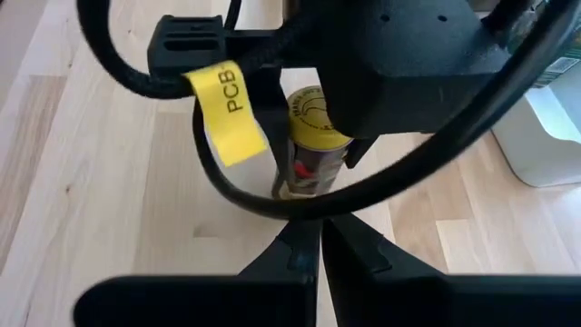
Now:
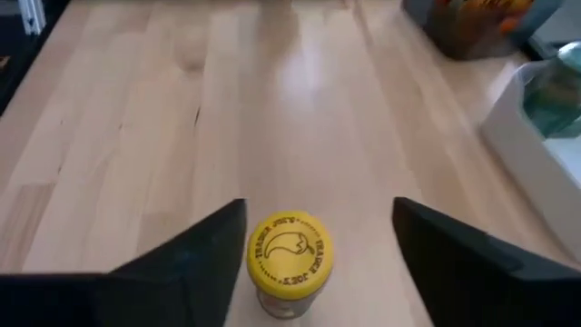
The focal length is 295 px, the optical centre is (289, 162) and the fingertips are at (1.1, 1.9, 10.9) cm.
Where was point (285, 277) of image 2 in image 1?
[324, 125]
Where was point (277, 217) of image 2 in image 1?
[308, 89]
